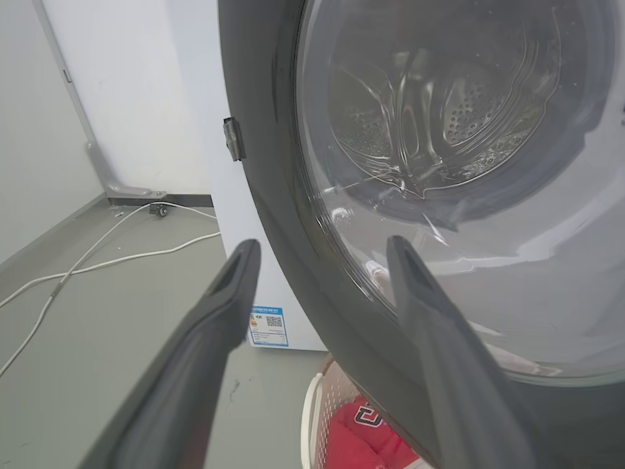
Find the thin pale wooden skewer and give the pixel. I don't see a thin pale wooden skewer.
